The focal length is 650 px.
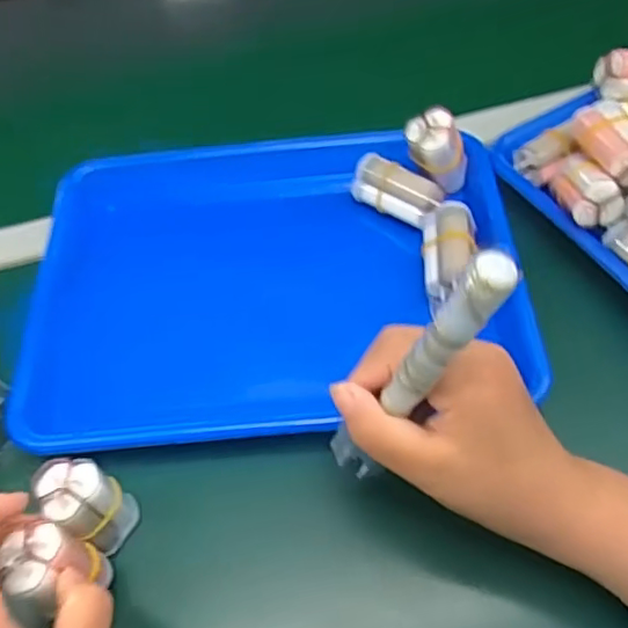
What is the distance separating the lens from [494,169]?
495mm

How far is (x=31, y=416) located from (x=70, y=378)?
4.7 cm

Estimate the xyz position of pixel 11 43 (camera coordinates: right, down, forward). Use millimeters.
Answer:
(-795, -710, 1704)

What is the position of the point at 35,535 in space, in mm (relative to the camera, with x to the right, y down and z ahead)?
(-135, 108, 316)

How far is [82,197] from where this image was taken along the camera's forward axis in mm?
514

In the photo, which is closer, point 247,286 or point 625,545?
point 625,545

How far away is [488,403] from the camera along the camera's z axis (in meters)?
0.28

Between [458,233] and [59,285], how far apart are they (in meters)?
0.29

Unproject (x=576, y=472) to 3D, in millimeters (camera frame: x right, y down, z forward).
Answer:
(121, 73, 299)

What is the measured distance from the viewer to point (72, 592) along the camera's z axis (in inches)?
11.58

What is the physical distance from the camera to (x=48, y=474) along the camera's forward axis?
341 millimetres

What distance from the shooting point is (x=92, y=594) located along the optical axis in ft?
0.96

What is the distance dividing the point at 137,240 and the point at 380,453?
318 mm

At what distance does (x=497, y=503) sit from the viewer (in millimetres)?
298

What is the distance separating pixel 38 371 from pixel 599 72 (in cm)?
47.2

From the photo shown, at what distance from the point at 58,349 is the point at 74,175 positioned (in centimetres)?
14.8

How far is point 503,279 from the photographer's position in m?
0.23

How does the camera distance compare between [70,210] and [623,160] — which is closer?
[623,160]

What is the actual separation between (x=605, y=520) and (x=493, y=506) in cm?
4.8

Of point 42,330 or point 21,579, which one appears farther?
point 42,330

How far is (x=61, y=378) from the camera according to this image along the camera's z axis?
1.459ft

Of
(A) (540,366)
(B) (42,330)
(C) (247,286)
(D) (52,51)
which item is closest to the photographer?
(A) (540,366)

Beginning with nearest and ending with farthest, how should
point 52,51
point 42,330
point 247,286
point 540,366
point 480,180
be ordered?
point 540,366 < point 42,330 < point 480,180 < point 247,286 < point 52,51
